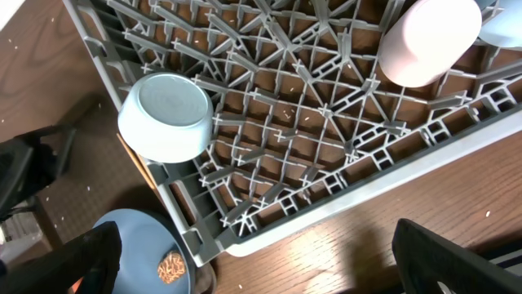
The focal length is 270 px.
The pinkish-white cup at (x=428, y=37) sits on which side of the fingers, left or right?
right
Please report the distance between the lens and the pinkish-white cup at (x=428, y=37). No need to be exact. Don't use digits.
twenty-two centimetres
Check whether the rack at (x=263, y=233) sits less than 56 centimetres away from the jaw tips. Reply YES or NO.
YES
